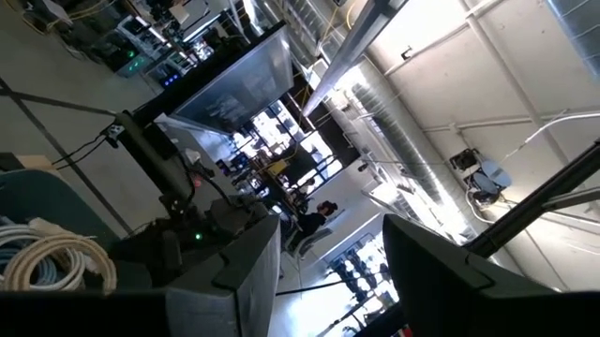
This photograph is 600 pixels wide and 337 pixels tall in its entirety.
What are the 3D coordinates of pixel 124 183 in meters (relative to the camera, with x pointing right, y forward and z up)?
(-1.569, 2.655, -0.108)

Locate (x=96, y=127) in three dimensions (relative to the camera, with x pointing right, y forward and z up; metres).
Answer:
(-1.973, 2.876, 0.421)

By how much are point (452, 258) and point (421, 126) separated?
4657 millimetres

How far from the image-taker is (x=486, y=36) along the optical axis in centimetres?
246.2

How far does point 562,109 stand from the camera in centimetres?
233.3

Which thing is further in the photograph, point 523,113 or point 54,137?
point 523,113

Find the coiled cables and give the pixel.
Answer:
(52,262)

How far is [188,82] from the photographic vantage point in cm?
88.7

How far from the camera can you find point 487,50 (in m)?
2.50

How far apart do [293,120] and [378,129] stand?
1.49 meters

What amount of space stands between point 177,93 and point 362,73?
12.243ft

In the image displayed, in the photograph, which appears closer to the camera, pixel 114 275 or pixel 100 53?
pixel 114 275

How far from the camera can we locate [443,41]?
9.599 feet

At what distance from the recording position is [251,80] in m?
1.06

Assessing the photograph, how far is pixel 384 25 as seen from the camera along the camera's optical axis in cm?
220.9

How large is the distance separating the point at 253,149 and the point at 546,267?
14.254 feet

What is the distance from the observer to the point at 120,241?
0.52 metres

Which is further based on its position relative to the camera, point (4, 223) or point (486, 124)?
point (486, 124)
